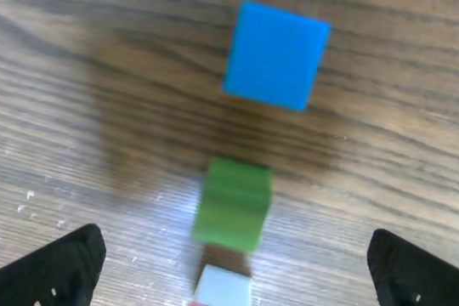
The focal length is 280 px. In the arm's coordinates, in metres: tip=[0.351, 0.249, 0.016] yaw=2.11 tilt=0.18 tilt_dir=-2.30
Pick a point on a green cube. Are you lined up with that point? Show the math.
Green cube: pixel (236, 192)
Spot straight below the gripper: (235, 233)
Gap right in the picture ≈ 0.000 m
Gap up in the picture ≈ 0.015 m
Picture right, in the arm's axes = (cos(yaw), sin(yaw)) = (cos(2.11), sin(2.11)) = (-0.513, 0.858)
Picture up, in the arm's axes = (-sin(yaw), cos(yaw)) = (-0.858, -0.513)
Move = gap right * picture right + gap up * picture up = 0.000 * (-0.513, 0.858) + 0.015 * (-0.858, -0.513) = (-0.013, -0.008) m
New position = tip + move = (0.351, 0.249) + (-0.013, -0.008) = (0.338, 0.241) m
Length of the move = sqrt((-0.013)^2 + (-0.008)^2) = 0.015 m
Lined up (within 0.02 m)? 0.015 < 0.02, so yes
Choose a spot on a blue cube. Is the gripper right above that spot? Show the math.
Blue cube: pixel (280, 39)
Spot straight below the gripper: (235, 233)
Gap right in the picture ≈ 0.011 m
Gap up in the picture ≈ 0.067 m
Picture right, in the arm's axes = (cos(yaw), sin(yaw)) = (cos(2.11), sin(2.11)) = (-0.513, 0.858)
Picture up, in the arm's axes = (-sin(yaw), cos(yaw)) = (-0.858, -0.513)
Move = gap right * picture right + gap up * picture up = 0.011 * (-0.513, 0.858) + 0.067 * (-0.858, -0.513) = (-0.063, -0.025) m
New position = tip + move = (0.351, 0.249) + (-0.063, -0.025) = (0.288, 0.224) m
Length of the move = sqrt((-0.063)^2 + (-0.025)^2) = 0.068 m
Lined up (within 0.02 m)? 0.068 >= 0.02, so no
